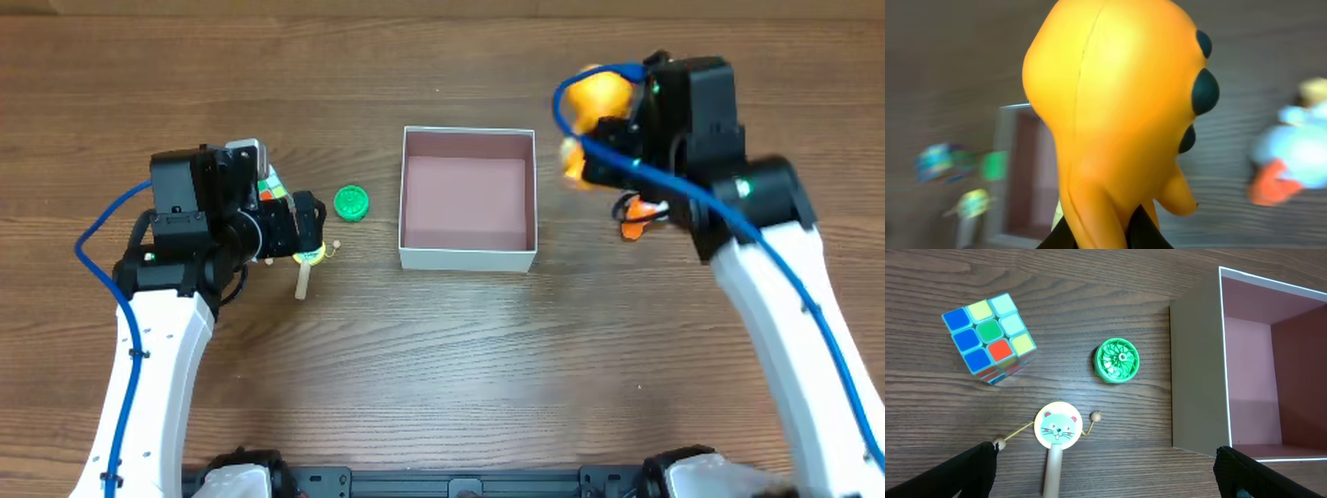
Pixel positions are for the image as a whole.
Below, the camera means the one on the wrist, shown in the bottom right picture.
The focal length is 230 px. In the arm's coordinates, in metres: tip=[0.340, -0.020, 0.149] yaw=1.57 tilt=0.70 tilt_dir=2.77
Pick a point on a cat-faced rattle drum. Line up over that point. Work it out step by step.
Cat-faced rattle drum: at (1058, 428)
Going straight down, the gripper lands at: (1064, 430)
Offset right in the picture ≈ -0.006 m
Offset up in the picture ≈ 0.003 m
Picture right, in the arm's axes = (cos(yaw), sin(yaw)) = (cos(1.57), sin(1.57)) = (0.001, 1.000)
Picture up, in the arm's axes = (-sin(yaw), cos(yaw)) = (-1.000, 0.001)
Move = offset right × picture right + offset up × picture up = -0.006 × (0.001, 1.000) + 0.003 × (-1.000, 0.001) = (-0.003, -0.006) m
Goal = tip + move = (0.340, -0.020) + (-0.003, -0.006) = (0.337, -0.026) m
Distance to move = √((-0.003)² + (-0.006)²) = 0.007 m
Lined up before moving (within 0.02 m)? 0.007 < 0.02, so yes
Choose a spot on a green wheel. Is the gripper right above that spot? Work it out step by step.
Green wheel: at (1118, 360)
Going straight down, the gripper lands at: (1064, 430)
Offset right in the picture ≈ 0.055 m
Offset up in the picture ≈ 0.077 m
Picture right, in the arm's axes = (cos(yaw), sin(yaw)) = (cos(1.57), sin(1.57)) = (0.001, 1.000)
Picture up, in the arm's axes = (-sin(yaw), cos(yaw)) = (-1.000, 0.001)
Move = offset right × picture right + offset up × picture up = 0.055 × (0.001, 1.000) + 0.077 × (-1.000, 0.001) = (-0.077, 0.055) m
Goal = tip + move = (0.340, -0.020) + (-0.077, 0.055) = (0.263, 0.035) m
Distance to move = √((-0.077)² + 0.055²) = 0.095 m
Lined up (within 0.02 m)? 0.095 ≥ 0.02, so no
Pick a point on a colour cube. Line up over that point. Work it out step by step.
Colour cube: at (991, 338)
Going straight down, the gripper lands at: (1064, 430)
Offset right in the picture ≈ -0.069 m
Offset up in the picture ≈ 0.079 m
Picture right, in the arm's axes = (cos(yaw), sin(yaw)) = (cos(1.57), sin(1.57)) = (0.001, 1.000)
Picture up, in the arm's axes = (-sin(yaw), cos(yaw)) = (-1.000, 0.001)
Move = offset right × picture right + offset up × picture up = -0.069 × (0.001, 1.000) + 0.079 × (-1.000, 0.001) = (-0.079, -0.069) m
Goal = tip + move = (0.340, -0.020) + (-0.079, -0.069) = (0.261, -0.089) m
Distance to move = √((-0.079)² + (-0.069)²) = 0.105 m
Lined up before moving (within 0.02 m)? 0.105 ≥ 0.02, so no
